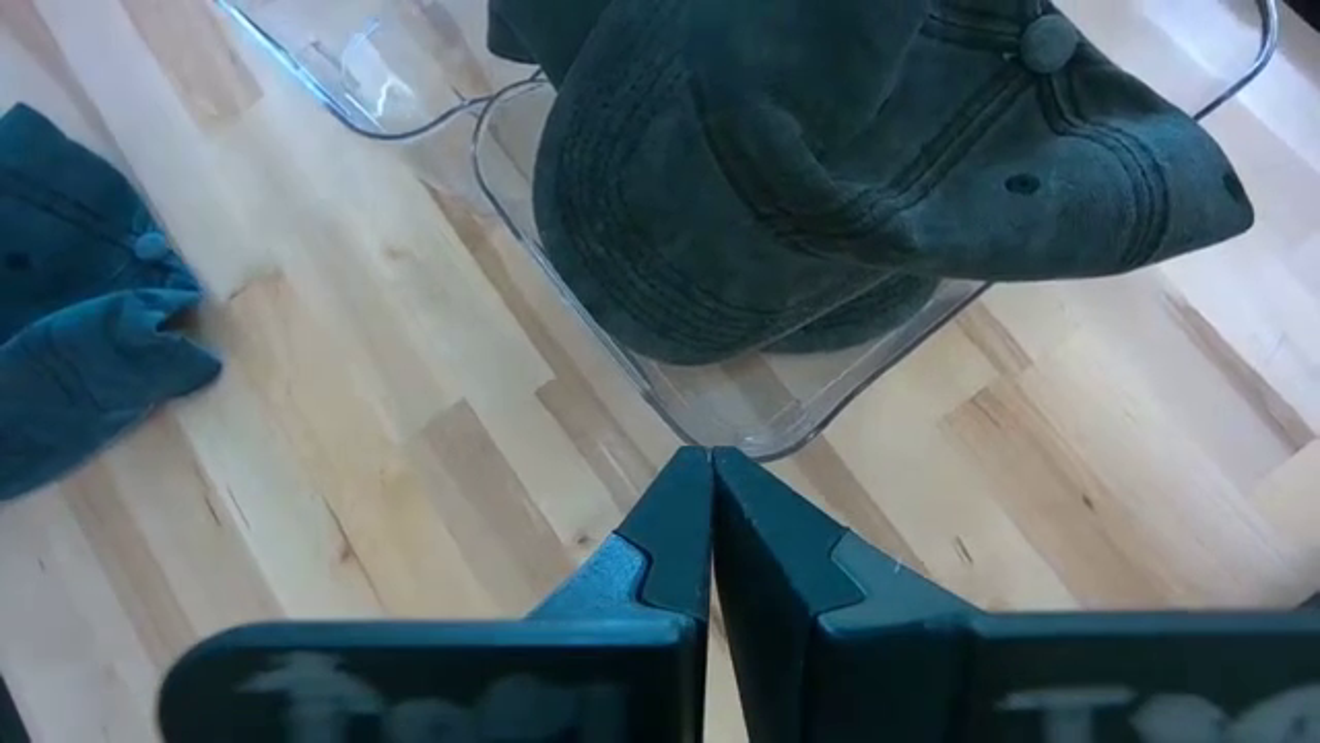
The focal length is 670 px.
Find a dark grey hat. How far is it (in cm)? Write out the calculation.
Pixel: (828, 168)
Edges: (533, 182), (1240, 182)
Size in pixels = 1240 - 533 = 707 px
Actual size ≈ 22.7 cm
Depth = focal length * actual size / size in pixels = 670 * 22.7 / 707 = 21.5 cm
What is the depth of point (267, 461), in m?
0.346
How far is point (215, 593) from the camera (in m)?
0.337
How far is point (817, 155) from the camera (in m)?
0.200
